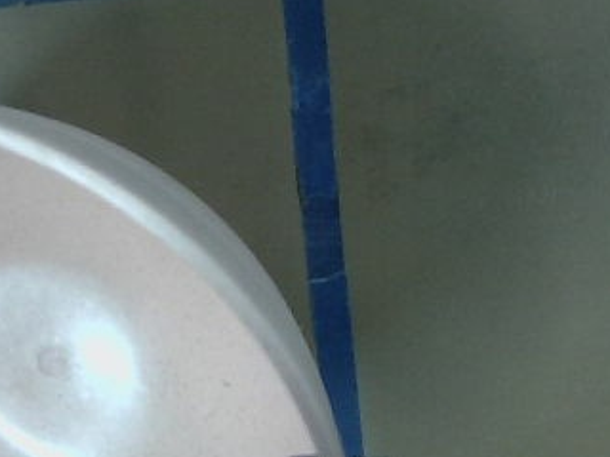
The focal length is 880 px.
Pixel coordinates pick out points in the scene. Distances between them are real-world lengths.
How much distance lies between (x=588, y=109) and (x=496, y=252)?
4.2cm

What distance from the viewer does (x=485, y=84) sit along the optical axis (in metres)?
0.215

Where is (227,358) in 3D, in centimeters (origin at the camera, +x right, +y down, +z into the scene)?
(-1.7, 2.8, 19.0)

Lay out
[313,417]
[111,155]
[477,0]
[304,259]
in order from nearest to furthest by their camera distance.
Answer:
1. [313,417]
2. [111,155]
3. [477,0]
4. [304,259]

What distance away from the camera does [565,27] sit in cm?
21.0

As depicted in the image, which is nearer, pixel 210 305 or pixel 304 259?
pixel 210 305

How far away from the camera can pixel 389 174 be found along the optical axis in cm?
22.2

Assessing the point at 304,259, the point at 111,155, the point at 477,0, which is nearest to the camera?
the point at 111,155

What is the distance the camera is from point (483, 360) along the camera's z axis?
0.237m

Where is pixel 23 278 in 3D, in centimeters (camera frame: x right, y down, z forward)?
(-6.5, 1.2, 20.2)

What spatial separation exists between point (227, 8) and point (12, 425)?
11.5 centimetres

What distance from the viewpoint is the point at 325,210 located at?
226mm

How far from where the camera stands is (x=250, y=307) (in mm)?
149

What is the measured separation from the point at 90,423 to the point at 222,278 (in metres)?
0.084

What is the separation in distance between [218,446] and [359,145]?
0.263ft

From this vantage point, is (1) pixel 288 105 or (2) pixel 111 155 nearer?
(2) pixel 111 155

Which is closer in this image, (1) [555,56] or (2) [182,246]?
(2) [182,246]

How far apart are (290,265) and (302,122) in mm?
38

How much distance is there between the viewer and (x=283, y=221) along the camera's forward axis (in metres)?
0.227

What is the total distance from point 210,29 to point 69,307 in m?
0.075

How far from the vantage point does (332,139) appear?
0.220 metres

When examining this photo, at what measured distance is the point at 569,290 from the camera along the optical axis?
0.230 meters

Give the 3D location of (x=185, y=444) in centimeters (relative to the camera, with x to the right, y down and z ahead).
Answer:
(-2.7, 4.9, 20.2)
